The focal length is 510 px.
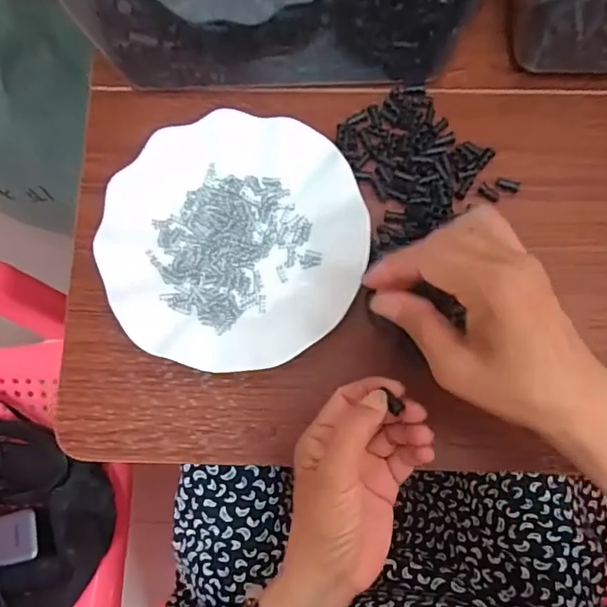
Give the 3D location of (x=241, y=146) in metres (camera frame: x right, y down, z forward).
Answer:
(-0.046, -0.114, 0.408)

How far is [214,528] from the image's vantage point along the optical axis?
1.385 ft

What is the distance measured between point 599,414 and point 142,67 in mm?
383

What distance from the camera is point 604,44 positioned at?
381mm

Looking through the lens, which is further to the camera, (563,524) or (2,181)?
(2,181)

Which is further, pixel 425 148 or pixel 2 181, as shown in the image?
pixel 2 181

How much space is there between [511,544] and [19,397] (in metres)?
0.552

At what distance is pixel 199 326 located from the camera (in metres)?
0.364

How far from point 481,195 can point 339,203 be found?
4.28 inches

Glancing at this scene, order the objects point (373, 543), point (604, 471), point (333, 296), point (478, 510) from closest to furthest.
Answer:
point (604, 471) < point (373, 543) < point (333, 296) < point (478, 510)

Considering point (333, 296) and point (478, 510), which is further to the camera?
point (478, 510)

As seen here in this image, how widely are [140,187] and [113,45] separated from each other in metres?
0.094

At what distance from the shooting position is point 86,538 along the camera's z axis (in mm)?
519

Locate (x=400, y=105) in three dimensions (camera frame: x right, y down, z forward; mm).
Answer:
(75, -148, 416)

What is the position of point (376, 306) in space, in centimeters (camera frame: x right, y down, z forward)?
(4.2, 0.3, 29.3)

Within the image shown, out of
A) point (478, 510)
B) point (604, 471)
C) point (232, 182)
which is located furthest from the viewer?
point (478, 510)

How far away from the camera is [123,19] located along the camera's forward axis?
0.391 m

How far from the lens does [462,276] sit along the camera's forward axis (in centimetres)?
25.6

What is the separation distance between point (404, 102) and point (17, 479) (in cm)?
56.3

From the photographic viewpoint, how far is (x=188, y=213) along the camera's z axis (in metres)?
0.396

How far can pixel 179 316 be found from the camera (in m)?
0.366

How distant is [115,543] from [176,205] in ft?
1.301

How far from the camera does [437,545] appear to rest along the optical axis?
46.5 centimetres
